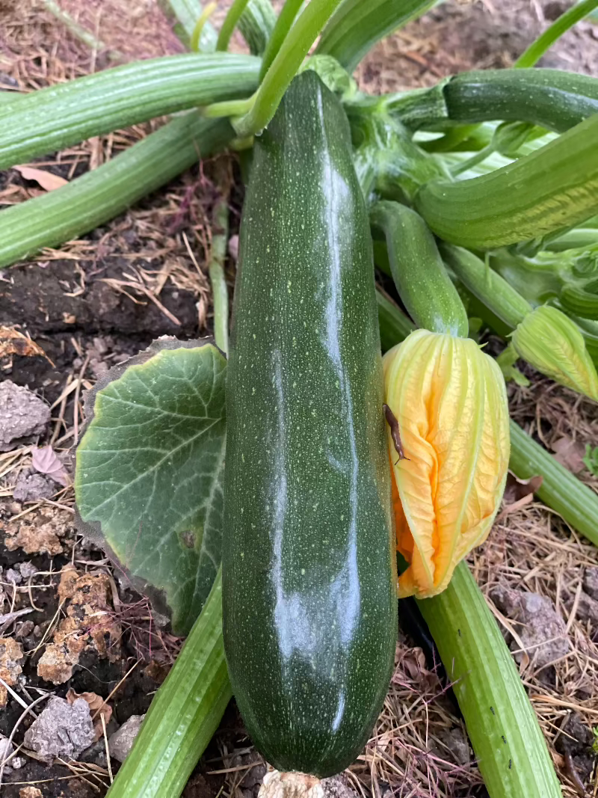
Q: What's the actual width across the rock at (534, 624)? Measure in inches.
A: 1.0 inches
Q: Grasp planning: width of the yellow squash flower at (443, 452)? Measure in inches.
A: 1.7 inches
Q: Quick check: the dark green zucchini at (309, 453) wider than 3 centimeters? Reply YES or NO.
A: YES
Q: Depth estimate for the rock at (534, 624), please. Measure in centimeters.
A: 40.2 centimeters
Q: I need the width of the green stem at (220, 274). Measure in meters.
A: 0.007 meters
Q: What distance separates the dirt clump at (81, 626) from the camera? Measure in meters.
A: 0.350 meters
